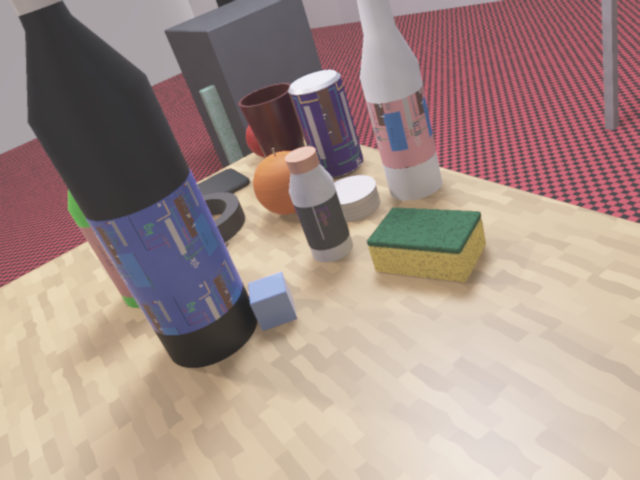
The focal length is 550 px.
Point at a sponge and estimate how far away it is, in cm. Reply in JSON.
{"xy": [428, 243], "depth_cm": 46.8}
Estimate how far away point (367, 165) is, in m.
0.714
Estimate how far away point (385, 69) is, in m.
0.535
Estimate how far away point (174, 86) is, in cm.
459.1
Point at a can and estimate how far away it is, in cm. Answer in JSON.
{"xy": [327, 121], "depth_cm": 66.4}
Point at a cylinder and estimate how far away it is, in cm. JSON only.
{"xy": [358, 197], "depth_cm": 59.9}
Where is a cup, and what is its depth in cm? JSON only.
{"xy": [273, 119], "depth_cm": 70.7}
